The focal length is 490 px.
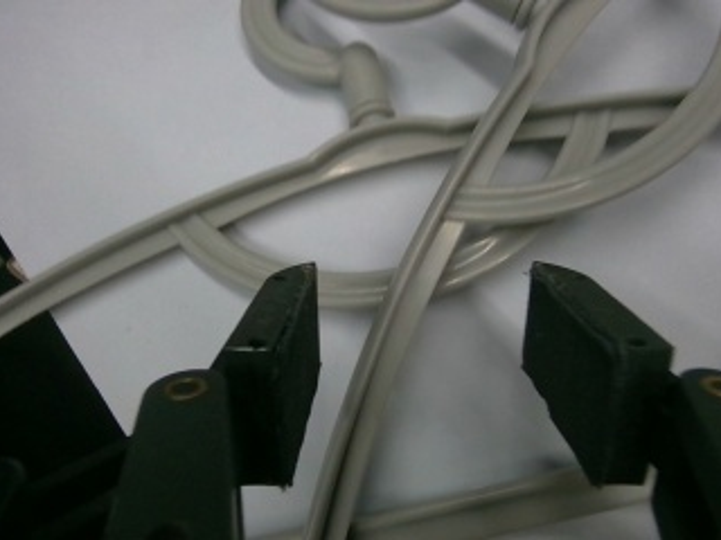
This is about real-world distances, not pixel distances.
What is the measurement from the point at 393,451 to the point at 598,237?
0.077 metres

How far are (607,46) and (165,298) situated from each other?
0.150 meters

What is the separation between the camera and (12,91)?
0.173 metres

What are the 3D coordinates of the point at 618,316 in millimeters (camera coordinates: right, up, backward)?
(40, -7, -75)

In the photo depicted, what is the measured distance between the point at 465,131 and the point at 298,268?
6.8 centimetres

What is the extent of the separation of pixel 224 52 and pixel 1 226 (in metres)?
0.089

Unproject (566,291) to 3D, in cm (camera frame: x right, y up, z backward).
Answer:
(3.6, -0.4, -8.4)

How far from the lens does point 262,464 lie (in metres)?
0.073

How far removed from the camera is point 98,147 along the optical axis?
0.160 meters

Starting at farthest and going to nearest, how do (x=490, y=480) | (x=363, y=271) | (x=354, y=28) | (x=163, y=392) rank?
1. (x=354, y=28)
2. (x=363, y=271)
3. (x=490, y=480)
4. (x=163, y=392)

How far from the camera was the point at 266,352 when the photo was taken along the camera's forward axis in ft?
0.228

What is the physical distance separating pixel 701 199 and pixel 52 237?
0.615 feet

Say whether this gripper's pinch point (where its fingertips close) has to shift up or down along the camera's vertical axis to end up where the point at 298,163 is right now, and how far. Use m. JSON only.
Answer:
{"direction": "up", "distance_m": 0.037}

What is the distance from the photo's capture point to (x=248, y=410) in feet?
0.233

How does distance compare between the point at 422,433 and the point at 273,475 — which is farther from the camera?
the point at 422,433

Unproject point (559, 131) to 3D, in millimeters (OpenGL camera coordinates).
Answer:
(55, 38, -132)

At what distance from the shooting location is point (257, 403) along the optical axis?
0.232 ft

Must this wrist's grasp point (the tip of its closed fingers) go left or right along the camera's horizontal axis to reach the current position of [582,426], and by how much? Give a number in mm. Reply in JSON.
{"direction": "right", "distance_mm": 21}

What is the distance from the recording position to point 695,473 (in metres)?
0.057

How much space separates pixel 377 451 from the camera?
0.120 meters

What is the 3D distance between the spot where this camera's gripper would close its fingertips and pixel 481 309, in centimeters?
2.3

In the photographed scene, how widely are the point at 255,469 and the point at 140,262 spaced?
90mm

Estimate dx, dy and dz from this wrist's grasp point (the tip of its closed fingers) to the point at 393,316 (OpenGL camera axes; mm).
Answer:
(-6, -5, -6)

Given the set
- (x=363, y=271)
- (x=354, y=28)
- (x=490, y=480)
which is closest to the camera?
(x=490, y=480)

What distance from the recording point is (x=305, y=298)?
89mm

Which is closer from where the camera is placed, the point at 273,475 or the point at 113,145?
the point at 273,475

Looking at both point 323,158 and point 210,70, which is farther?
point 210,70
